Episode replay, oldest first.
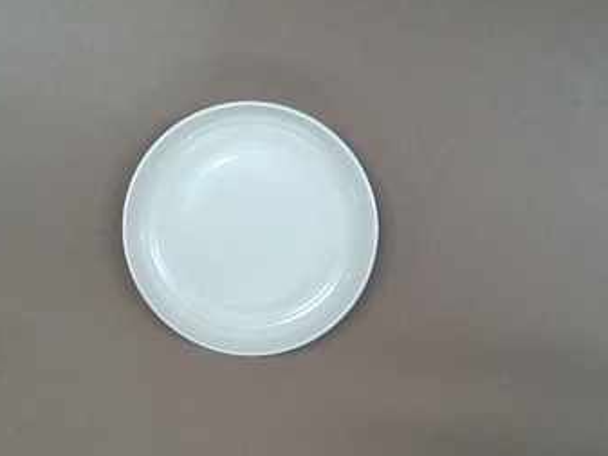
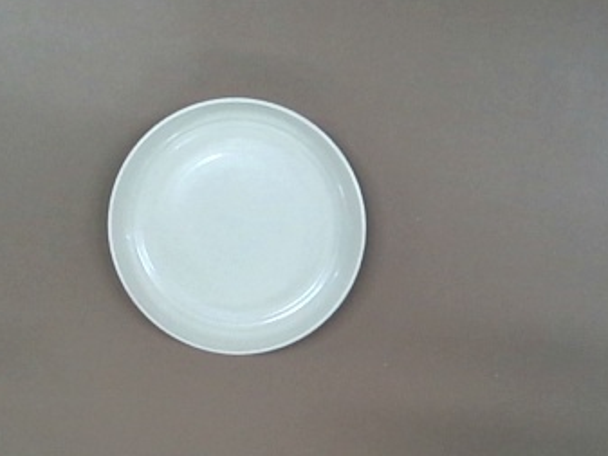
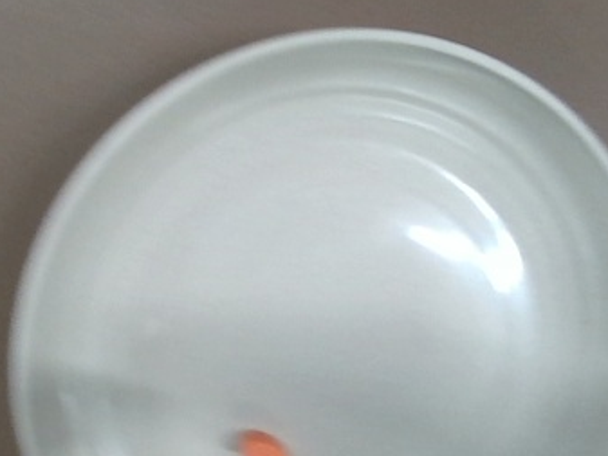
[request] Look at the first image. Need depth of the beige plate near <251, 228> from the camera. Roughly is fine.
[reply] 0.56 m
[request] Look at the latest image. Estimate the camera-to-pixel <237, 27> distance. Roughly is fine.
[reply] 0.22 m
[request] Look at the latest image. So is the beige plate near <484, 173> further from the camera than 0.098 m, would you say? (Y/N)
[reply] Y
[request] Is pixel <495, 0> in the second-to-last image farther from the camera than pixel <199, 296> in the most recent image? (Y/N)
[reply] Y
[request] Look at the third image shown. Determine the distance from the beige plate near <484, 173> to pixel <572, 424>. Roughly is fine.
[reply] 0.09 m
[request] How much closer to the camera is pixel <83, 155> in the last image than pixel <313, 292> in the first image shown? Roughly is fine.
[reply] 0.35 m
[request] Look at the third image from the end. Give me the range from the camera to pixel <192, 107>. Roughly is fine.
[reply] 0.56 m
